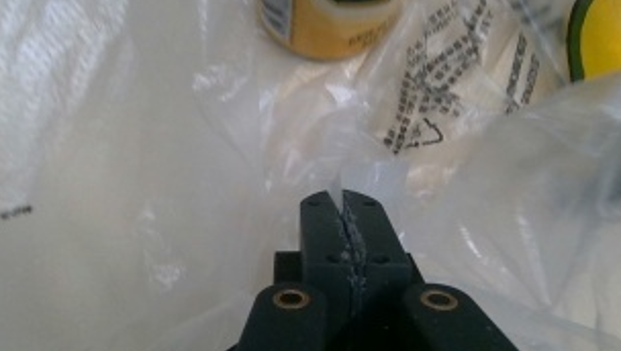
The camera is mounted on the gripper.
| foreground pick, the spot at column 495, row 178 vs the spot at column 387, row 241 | spot at column 387, row 241 |
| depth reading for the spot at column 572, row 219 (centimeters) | 17.1 |
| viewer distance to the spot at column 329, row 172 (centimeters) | 17.6 |
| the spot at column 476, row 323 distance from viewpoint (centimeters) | 6.7 |
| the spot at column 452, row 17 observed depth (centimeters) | 18.8 |
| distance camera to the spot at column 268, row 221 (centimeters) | 17.4 |
